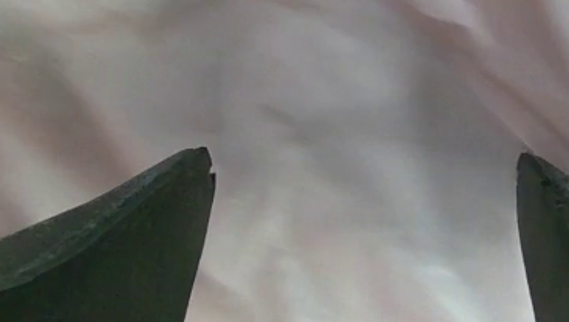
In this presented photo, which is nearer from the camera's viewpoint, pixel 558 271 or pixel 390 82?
pixel 558 271

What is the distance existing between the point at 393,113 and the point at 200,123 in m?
0.047

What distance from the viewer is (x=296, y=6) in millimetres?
149

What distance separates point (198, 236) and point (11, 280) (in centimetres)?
6.7

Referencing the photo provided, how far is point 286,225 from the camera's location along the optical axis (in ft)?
0.555

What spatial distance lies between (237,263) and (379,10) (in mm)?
75

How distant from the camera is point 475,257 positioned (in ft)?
0.517

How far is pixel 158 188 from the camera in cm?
12.4

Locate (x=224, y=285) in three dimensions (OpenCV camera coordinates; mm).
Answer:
(-14, 32, 180)

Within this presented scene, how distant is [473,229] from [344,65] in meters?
0.049

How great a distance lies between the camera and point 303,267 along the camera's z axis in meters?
0.172

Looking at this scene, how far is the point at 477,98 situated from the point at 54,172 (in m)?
0.109

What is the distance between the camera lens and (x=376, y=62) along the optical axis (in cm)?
14.8

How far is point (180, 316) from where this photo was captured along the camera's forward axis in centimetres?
13.9

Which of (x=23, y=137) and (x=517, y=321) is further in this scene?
(x=23, y=137)

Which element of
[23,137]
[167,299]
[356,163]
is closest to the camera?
[167,299]

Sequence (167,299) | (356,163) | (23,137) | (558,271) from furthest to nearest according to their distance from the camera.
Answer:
(23,137) > (356,163) > (167,299) > (558,271)

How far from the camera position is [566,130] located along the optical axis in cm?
14.1

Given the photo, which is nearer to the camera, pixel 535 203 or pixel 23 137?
pixel 535 203

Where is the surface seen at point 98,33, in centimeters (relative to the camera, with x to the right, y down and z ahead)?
(-4.4, -3.1, 16.6)

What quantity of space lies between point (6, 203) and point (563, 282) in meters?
0.145

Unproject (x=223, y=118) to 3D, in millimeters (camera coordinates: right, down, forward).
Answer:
(-14, -10, 164)

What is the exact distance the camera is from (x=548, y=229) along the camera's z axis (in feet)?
0.388
